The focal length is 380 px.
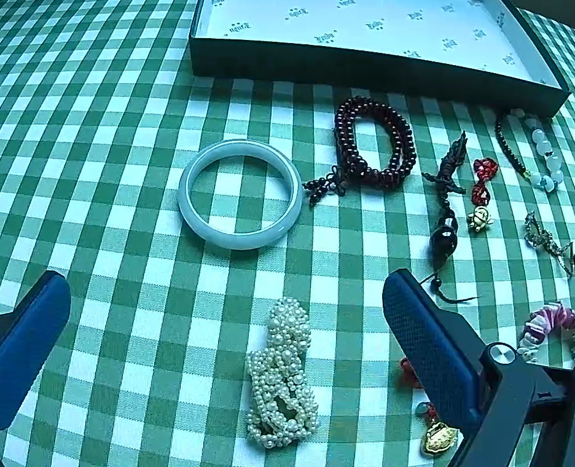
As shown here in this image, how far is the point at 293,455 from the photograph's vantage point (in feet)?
0.515

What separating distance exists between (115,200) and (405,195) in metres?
0.174

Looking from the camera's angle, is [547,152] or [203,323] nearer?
[203,323]

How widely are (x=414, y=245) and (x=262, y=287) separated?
0.091 metres

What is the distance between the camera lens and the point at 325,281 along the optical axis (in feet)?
0.645

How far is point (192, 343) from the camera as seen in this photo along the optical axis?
174 mm

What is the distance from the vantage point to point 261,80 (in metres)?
0.253

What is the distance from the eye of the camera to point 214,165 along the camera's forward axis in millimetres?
218

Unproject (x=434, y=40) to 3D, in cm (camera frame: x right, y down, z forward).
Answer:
(14.5, -17.1, 30.2)

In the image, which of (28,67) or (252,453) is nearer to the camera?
(252,453)

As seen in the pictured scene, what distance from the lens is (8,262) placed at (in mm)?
174

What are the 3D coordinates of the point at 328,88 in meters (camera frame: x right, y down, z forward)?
(0.032, -0.103, 0.257)

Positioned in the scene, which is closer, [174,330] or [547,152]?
[174,330]

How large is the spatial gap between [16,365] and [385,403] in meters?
0.161

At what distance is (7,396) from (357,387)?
15.2cm

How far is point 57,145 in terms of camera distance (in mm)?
210

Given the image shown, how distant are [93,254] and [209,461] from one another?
0.407ft

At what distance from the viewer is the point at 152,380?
0.537 feet

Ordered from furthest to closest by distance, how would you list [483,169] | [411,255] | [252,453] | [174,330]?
[483,169]
[411,255]
[174,330]
[252,453]

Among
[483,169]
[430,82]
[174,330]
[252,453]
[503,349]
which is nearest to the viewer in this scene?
[503,349]

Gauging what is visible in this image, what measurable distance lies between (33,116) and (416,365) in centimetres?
27.6

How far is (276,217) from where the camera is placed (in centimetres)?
20.9

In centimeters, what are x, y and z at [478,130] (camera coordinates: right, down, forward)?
(15.1, -7.2, 25.9)
